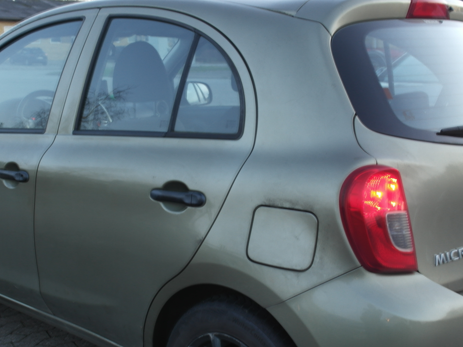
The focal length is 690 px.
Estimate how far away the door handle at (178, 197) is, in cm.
203.8
